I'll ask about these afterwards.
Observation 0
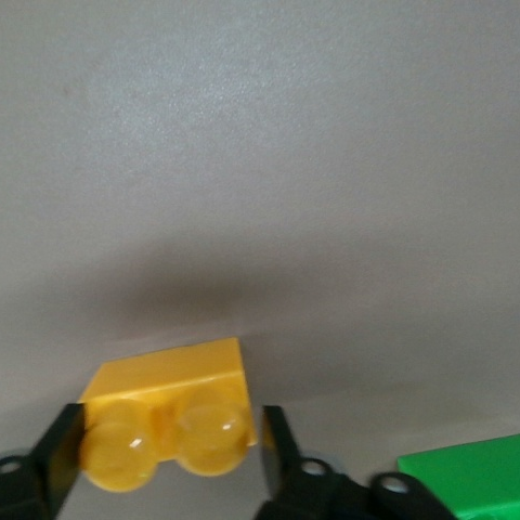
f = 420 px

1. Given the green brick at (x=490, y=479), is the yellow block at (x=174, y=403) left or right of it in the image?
left
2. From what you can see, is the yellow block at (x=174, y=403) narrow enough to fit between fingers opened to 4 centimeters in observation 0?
no
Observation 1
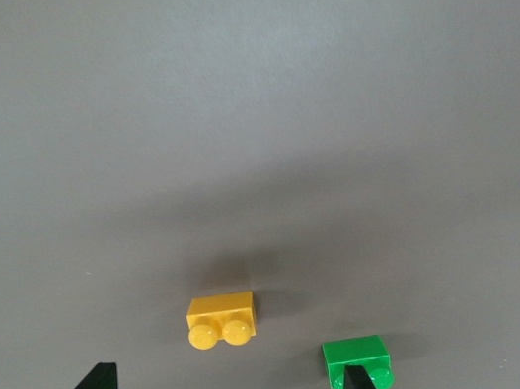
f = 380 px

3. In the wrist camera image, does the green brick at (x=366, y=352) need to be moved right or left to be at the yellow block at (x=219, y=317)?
left
